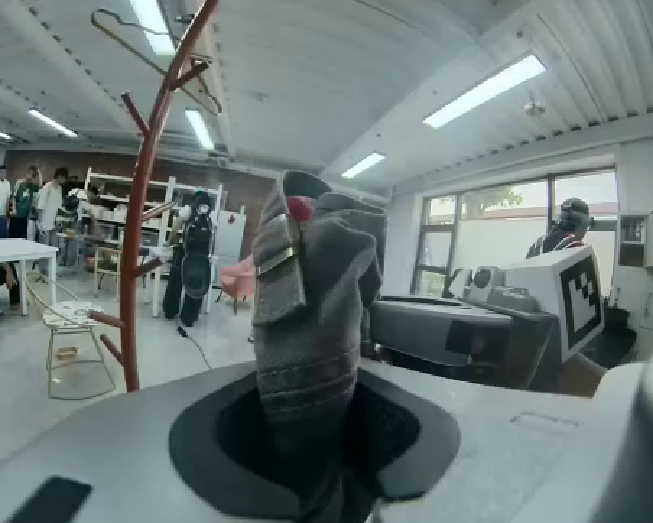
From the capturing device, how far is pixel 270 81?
195.6 centimetres

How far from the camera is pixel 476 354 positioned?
0.117 metres

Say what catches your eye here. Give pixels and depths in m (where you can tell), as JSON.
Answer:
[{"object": "white table", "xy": [2, 256]}, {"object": "grey cloth", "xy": [315, 350], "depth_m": 0.076}]

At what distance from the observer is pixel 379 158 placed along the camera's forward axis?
290.7 cm

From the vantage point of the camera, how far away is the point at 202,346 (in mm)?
1891

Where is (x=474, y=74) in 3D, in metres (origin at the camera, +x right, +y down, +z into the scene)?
(1.402, -1.675, 1.387)

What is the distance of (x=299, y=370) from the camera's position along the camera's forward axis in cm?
7.4

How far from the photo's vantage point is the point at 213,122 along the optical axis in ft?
9.311

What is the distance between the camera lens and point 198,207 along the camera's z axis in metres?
2.083

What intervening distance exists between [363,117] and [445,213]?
249.8 centimetres

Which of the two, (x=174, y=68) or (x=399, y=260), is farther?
(x=399, y=260)

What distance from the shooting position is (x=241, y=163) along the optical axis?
409.5 centimetres

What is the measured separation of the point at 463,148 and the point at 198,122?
379.0 cm

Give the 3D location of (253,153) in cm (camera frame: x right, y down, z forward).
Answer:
(-148.5, -220.4, 399.8)

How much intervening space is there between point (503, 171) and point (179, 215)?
14.086ft

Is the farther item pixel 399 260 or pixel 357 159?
pixel 399 260

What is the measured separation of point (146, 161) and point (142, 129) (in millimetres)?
65

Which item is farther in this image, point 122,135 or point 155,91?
point 122,135
